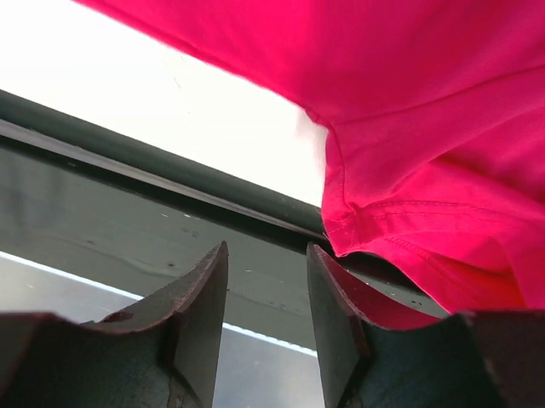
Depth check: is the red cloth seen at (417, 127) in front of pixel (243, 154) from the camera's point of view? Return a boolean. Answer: True
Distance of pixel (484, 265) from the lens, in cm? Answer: 18.6 cm.
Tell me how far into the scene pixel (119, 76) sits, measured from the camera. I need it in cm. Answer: 15.0 cm.
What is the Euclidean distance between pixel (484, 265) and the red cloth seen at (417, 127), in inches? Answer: 4.1 in.
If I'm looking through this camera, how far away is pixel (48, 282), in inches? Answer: 11.4 in.
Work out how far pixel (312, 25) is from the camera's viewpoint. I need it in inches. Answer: 4.7 in.
